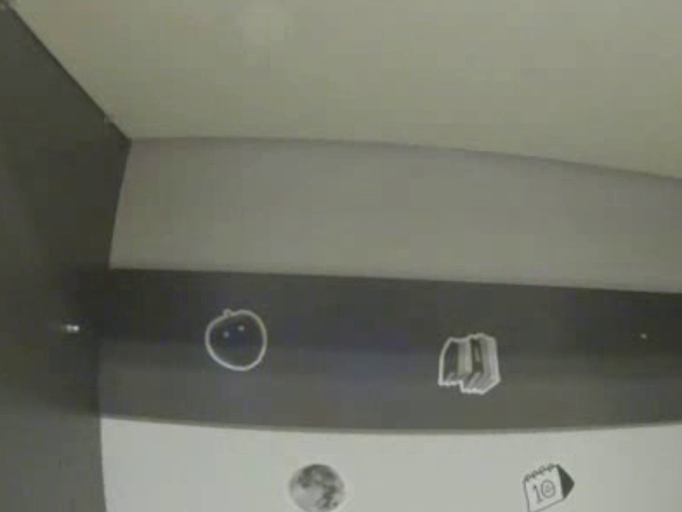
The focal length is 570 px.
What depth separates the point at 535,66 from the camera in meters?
0.299

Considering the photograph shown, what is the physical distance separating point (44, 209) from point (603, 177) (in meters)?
0.431

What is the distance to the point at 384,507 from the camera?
0.378 meters

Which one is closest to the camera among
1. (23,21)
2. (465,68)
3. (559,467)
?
(23,21)

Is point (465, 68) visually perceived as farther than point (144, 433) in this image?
No

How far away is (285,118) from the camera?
402 millimetres

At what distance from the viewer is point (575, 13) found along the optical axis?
24.1 centimetres

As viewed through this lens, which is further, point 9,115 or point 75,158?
point 75,158

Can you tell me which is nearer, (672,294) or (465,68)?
(465,68)

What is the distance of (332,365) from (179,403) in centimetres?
12.2

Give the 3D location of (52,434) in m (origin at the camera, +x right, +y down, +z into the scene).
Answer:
(-0.193, 0.123, 0.311)

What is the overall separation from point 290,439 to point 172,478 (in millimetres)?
102

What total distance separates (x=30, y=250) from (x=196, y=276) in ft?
0.473

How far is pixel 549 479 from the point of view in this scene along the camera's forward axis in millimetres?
383

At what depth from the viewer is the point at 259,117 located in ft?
1.314

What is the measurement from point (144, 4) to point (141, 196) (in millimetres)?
203

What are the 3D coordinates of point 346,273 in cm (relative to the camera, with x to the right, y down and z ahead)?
(0.4, 1.5, 41.7)

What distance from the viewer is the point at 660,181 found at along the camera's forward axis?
1.443 feet

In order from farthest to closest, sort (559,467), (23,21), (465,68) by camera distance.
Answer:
(559,467), (465,68), (23,21)

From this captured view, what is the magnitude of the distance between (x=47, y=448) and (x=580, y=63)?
1.382ft

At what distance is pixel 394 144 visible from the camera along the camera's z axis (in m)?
0.440

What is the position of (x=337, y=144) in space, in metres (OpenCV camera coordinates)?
(-0.005, -0.102, 0.440)

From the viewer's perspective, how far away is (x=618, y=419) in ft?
1.288
